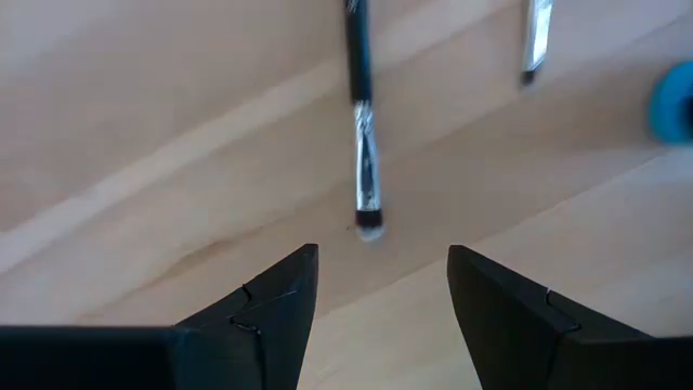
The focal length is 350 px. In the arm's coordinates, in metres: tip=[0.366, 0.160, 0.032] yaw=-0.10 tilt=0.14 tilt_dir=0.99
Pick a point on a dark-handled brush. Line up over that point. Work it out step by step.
Dark-handled brush: at (369, 211)
Spot straight below the gripper: (368, 225)
Error right in the picture ≈ 0.000 m
Error up in the picture ≈ 0.005 m
Picture right, in the arm's axes = (cos(yaw), sin(yaw)) = (cos(-0.10), sin(-0.10)) = (0.995, -0.100)
Picture up, in the arm's axes = (-sin(yaw), cos(yaw)) = (0.100, 0.995)
Move = error right × picture right + error up × picture up = 0.000 × (0.995, -0.100) + 0.005 × (0.100, 0.995) = (0.001, 0.005) m
Goal = tip + move = (0.366, 0.160) + (0.001, 0.005) = (0.367, 0.165) m
Distance to move = √(0.001² + 0.005²) = 0.005 m
Lined up before moving (within 0.02 m)? 0.005 < 0.02, so yes
